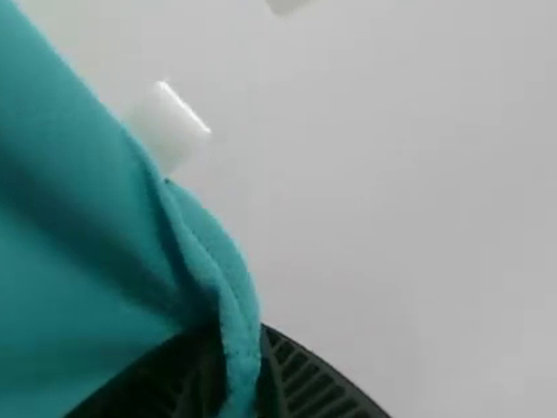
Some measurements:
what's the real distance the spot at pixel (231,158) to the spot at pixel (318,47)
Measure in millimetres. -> 120 millimeters
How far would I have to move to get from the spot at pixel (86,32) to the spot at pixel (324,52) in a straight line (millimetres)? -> 207 millimeters
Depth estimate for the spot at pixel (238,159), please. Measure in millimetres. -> 525 millimeters
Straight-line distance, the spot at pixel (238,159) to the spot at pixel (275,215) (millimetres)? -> 59 millimeters
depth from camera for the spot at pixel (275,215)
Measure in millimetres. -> 527 millimeters
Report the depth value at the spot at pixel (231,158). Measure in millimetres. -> 526 millimeters
